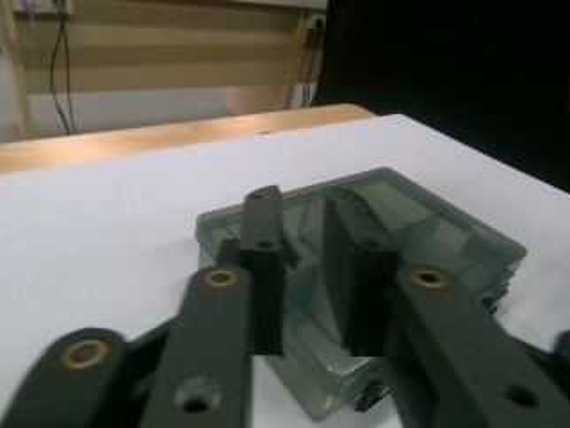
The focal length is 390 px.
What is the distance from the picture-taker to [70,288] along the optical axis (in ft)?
0.773

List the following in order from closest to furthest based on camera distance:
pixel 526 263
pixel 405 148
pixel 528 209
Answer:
pixel 526 263 < pixel 528 209 < pixel 405 148

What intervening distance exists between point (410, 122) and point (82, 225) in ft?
1.687

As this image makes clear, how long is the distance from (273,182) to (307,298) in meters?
0.194

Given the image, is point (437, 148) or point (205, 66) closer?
point (437, 148)

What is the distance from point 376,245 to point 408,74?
50.75 inches

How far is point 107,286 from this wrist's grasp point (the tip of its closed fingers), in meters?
0.181

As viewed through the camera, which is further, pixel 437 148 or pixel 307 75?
pixel 307 75

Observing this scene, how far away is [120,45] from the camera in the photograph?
4.537 feet

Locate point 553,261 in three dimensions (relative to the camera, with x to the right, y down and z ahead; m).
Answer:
(0.247, 0.044, 0.370)

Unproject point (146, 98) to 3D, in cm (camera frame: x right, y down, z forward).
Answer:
(-81.8, -68.0, 224.0)

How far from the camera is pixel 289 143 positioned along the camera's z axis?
482mm

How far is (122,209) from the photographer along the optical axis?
1.018 ft

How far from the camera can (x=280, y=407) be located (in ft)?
0.658

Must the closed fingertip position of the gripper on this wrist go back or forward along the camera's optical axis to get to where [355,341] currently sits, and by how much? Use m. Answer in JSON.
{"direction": "back", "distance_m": 0.026}

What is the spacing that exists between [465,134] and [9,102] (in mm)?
2173

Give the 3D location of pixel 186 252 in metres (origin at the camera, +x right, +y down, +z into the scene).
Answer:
(-0.074, 0.028, 0.283)

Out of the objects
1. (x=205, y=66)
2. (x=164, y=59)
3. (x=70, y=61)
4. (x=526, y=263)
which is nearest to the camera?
(x=526, y=263)

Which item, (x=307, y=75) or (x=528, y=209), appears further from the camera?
(x=307, y=75)

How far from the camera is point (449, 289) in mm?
72

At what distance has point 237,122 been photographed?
0.559 metres

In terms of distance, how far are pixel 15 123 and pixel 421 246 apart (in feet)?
6.876

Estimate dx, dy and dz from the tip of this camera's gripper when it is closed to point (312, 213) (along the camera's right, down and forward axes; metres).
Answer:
(0.018, -0.003, 0.188)

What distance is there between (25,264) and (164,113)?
2020 mm

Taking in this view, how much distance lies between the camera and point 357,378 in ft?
0.597

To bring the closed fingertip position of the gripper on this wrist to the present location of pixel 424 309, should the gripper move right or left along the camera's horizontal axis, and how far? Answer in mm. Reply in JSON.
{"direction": "right", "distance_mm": 20}

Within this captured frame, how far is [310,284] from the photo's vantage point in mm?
229
